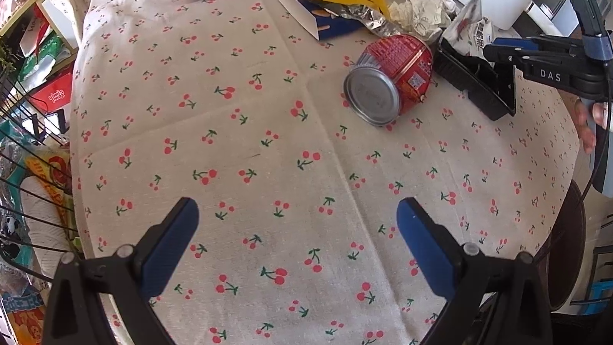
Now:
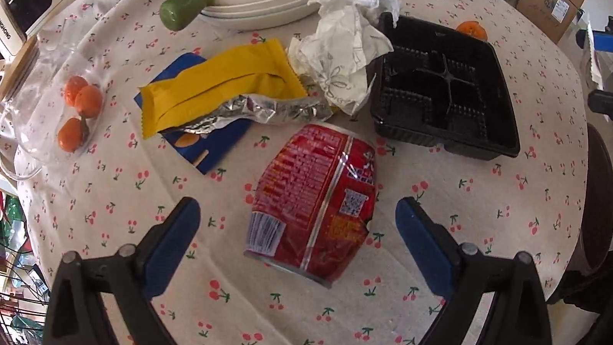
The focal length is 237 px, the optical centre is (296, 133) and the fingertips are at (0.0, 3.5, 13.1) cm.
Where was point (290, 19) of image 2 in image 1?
out of view
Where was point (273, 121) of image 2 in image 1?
[375, 31]
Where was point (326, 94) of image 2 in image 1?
[414, 27]
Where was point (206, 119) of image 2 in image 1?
[340, 8]
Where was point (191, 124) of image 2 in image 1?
[330, 4]
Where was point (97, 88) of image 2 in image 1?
out of view
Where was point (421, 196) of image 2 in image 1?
[447, 116]
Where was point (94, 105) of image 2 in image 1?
out of view
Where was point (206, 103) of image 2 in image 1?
out of view
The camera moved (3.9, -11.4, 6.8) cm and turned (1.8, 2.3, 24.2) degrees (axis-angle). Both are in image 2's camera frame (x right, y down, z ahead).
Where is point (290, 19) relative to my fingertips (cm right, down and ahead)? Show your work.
Same point in image 1: out of view, so can't triangulate
Depth by eye ≈ 20.6 cm
Right of the camera ≈ -0.6 cm
Down from the camera ≈ -10.9 cm
Offset = (right, down, depth) - fingertips = (-0.6, -10.9, 20.6) - (0.0, 3.5, 13.1) = (-0.6, -14.4, 7.5) cm
Would closing now pinch that exact spot? no
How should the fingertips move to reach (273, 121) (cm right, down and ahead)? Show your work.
Same point in image 1: (375, 31)
Lens distortion: too large to triangulate
Depth by eye ≈ 15.8 cm
Right of the camera = (x - centre x) × depth / focal length = (273 - 296) × 15.8 / 237 = -1.5 cm
Down from the camera = (y - centre y) × depth / focal length = (121 - 133) × 15.8 / 237 = -0.8 cm
Offset = (right, down, depth) - fingertips = (-1.5, -0.8, 15.8) - (0.0, 3.5, 13.1) = (-1.5, -4.3, 2.7) cm
Would closing now pinch that exact spot? no
